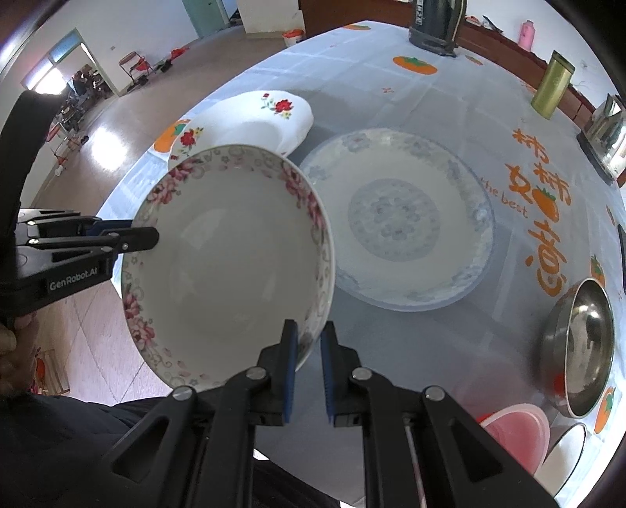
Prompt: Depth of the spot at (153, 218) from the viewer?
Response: about 6.5 in

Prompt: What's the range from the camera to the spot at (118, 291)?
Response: about 8.8 in

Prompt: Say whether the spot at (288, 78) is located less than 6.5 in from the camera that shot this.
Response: no

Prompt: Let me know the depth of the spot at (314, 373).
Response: about 6.7 in

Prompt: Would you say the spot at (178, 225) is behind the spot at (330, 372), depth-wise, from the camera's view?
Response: yes

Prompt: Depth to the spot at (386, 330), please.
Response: about 6.8 in

